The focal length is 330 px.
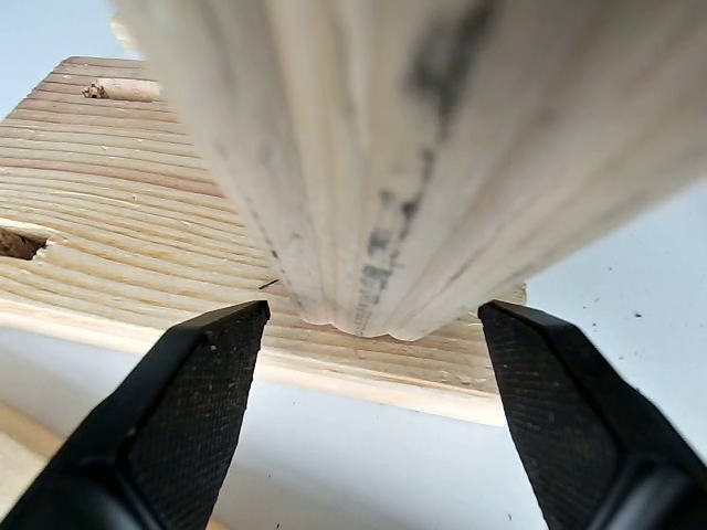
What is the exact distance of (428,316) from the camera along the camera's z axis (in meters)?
0.09

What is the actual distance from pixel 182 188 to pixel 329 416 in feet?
0.35

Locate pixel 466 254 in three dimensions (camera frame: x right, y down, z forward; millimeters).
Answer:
(20, -6, 64)

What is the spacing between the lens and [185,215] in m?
0.13

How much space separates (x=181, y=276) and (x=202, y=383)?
65 mm

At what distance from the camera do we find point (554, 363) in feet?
0.21

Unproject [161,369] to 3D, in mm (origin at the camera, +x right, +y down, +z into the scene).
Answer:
(-36, 15, 60)

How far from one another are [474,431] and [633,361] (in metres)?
0.07

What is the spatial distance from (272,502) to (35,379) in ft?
0.33

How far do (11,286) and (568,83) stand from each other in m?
0.17

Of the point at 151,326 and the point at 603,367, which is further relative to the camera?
the point at 151,326

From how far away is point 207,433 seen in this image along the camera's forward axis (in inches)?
2.62

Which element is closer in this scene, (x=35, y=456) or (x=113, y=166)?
(x=35, y=456)

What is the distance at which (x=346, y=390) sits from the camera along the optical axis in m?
0.12

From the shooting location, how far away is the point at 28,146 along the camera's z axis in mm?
146

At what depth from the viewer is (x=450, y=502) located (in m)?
0.10

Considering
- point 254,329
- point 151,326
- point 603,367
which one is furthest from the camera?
point 151,326

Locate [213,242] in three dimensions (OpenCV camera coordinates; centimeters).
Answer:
(-5.6, -1.6, 12.3)

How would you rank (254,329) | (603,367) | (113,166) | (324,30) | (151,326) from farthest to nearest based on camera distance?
1. (113,166)
2. (151,326)
3. (254,329)
4. (603,367)
5. (324,30)

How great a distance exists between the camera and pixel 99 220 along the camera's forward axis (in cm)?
12.8

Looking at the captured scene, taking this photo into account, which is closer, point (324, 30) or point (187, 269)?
point (324, 30)

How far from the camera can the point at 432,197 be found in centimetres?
5.1

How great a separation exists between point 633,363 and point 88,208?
0.703 ft
